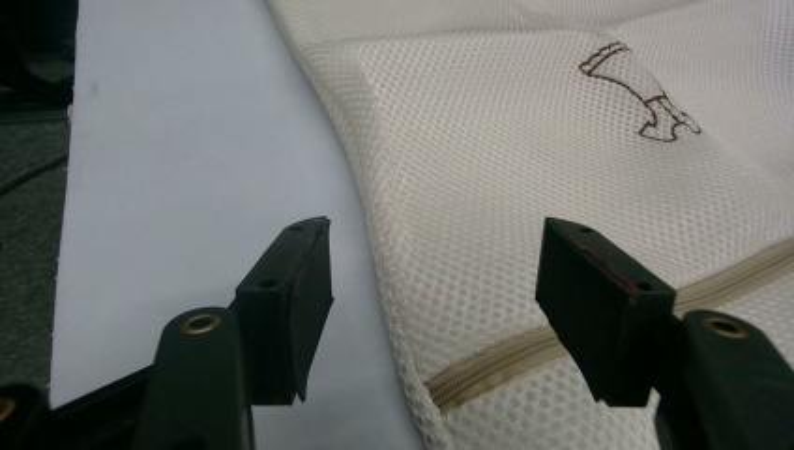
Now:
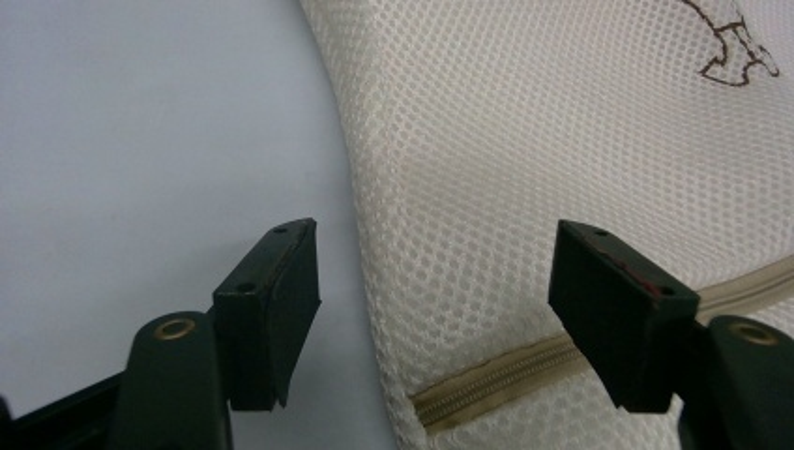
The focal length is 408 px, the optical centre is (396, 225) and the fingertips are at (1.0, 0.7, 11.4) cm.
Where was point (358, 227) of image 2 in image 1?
[372, 259]
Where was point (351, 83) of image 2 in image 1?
[362, 149]
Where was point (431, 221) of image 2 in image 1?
[432, 247]
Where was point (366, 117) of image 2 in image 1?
[376, 172]
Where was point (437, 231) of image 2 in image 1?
[437, 254]
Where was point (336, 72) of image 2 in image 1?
[350, 143]
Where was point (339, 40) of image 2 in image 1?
[352, 120]
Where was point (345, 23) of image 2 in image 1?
[356, 108]
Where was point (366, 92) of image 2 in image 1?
[375, 155]
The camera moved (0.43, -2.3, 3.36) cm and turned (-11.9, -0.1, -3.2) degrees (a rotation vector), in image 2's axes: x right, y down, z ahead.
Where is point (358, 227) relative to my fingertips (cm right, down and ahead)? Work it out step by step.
In image 1: (372, 259)
Lens distortion: small
With the camera's turn undone = (372, 259) rotated by (11.9, 0.1, 3.2) degrees = (373, 173)
Parallax in y = 173 - 227 = -54 px
Pixels from centre = 173 - 225 = -52 px
Depth = (focal length · move down - pixels from centre · move ahead) / parallax = (408 · (-2.3) - (-52) · 3.36) / (-54) = (-938.4 - (-174.72)) / (-54) = -763.68 / (-54) = 14.1 cm
Right of the camera = (x - centre x) · depth / focal length = (358 - 396) · 14.1 / 408 = -1.3 cm
Down from the camera = (y - centre y) · depth / focal length = (227 - 225) · 14.1 / 408 = 0.1 cm
From the fingertips = (right, down, depth) - fingertips = (-1.3, 0.1, 14.1) - (1.0, 0.7, 11.4) = (-2.3, -0.6, 2.7) cm
Would the fingertips close on that exact spot? no
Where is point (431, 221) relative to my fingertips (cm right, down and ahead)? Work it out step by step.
In image 1: (432, 247)
Lens distortion: small
With the camera's turn undone = (432, 247) rotated by (11.9, 0.1, 3.2) degrees = (434, 164)
Parallax in y = 164 - 221 = -57 px
Pixels from centre = 164 - 225 = -61 px
Depth = (focal length · move down - pixels from centre · move ahead) / parallax = (408 · (-2.3) - (-61) · 3.36) / (-57) = (-938.4 - (-204.96)) / (-57) = -733.44 / (-57) = 12.9 cm
Right of the camera = (x - centre x) · depth / focal length = (431 - 396) · 12.9 / 408 = 1.1 cm
Down from the camera = (y - centre y) · depth / focal length = (221 - 225) · 12.9 / 408 = -0.1 cm
From the fingertips = (right, down, depth) - fingertips = (1.1, -0.1, 12.9) - (1.0, 0.7, 11.4) = (0.1, -0.8, 1.5) cm
Would the fingertips close on that exact spot? no
